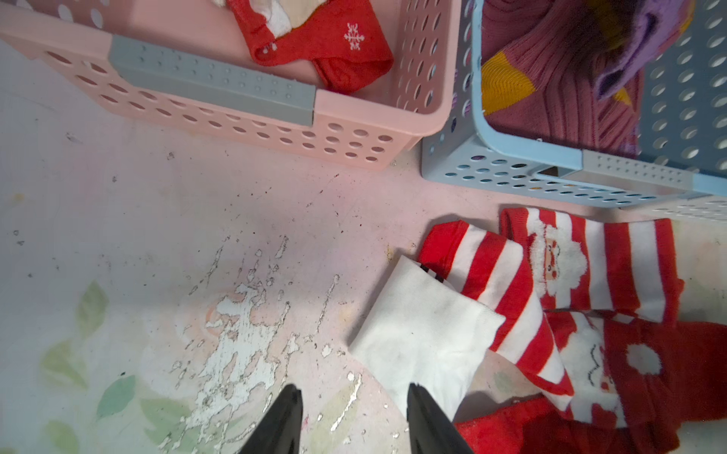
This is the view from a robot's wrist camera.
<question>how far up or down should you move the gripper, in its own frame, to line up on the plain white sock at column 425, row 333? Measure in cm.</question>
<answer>It's 4.4 centimetres down.</answer>
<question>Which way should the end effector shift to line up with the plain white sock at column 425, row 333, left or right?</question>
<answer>Right for the plain white sock at column 425, row 333.</answer>
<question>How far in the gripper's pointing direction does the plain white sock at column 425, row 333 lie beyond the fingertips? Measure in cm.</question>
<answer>6.7 centimetres or so.</answer>
